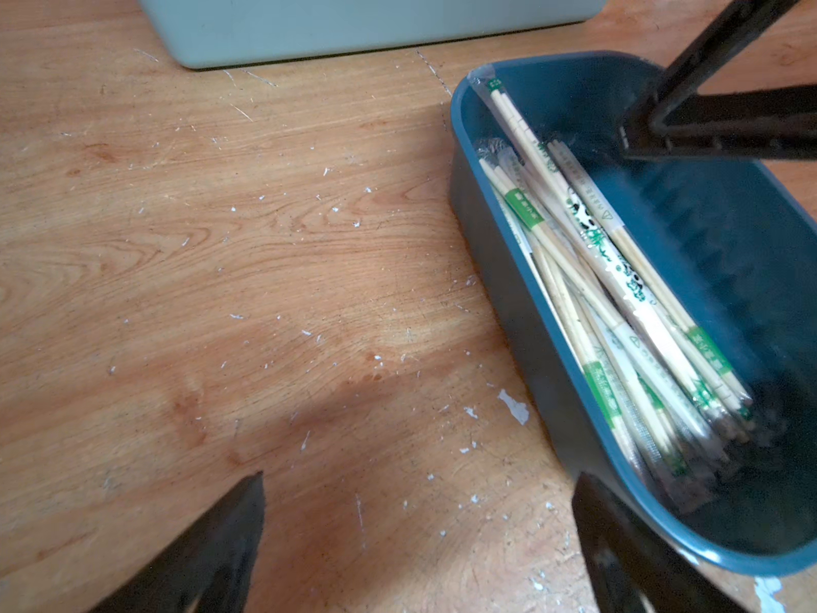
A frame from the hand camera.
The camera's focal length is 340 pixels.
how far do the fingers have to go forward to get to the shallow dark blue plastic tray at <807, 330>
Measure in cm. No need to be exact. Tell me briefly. 9 cm.
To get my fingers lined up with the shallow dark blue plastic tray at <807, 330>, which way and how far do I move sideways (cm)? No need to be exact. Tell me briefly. About 21 cm right.
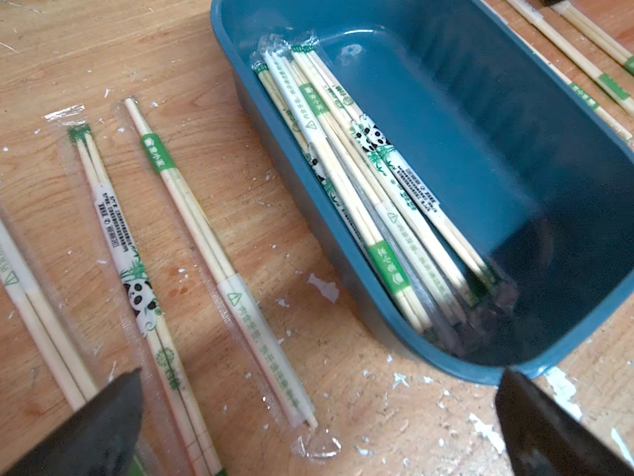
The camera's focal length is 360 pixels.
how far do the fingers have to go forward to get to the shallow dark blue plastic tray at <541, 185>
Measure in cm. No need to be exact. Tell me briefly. 14 cm.
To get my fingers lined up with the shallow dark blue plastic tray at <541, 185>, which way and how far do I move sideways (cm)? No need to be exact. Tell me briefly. About 15 cm right.
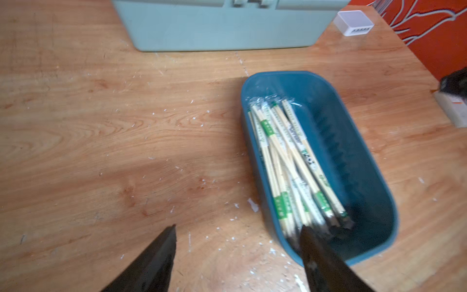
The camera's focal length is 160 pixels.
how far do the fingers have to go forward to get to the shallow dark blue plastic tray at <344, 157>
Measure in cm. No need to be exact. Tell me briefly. 16 cm.
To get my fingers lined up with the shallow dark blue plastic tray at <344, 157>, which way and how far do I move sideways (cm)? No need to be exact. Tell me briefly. About 17 cm right.
